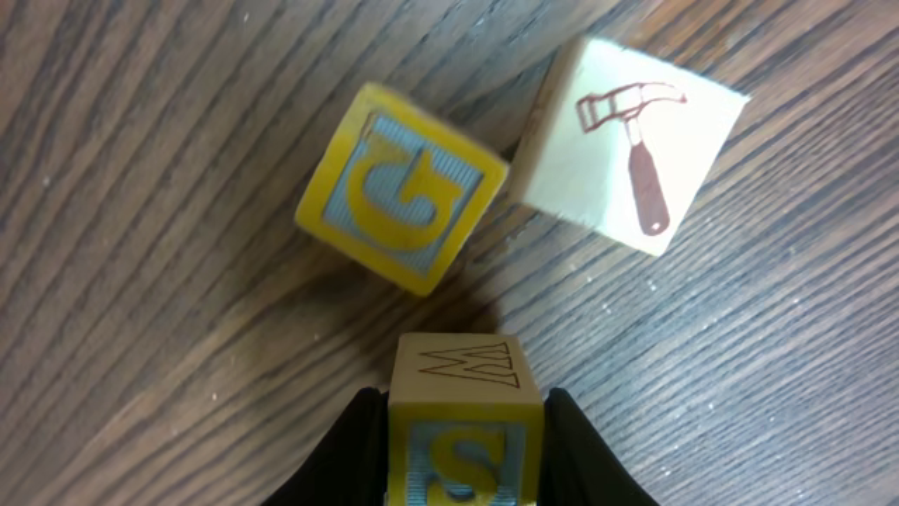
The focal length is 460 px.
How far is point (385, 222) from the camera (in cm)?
8.4
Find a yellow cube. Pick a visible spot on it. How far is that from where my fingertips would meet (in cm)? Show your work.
Where the fingertips would meet: pixel (446, 415), depth ≈ 9.5 cm
Yellow cube: pixel (408, 180), depth ≈ 8.1 cm
Ahead = object depth − fingertip depth = 8.1 − 9.5 = -1.4 cm
Right of the fingertips ≈ -0.7 cm
Down from the fingertips ≈ -4.7 cm
Distance = √(ahead² + right² + down²) = √((-1.4)² + (-0.7)² + (-4.7)²) = 5.0 cm
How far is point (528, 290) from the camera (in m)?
0.12
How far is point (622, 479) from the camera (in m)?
0.06
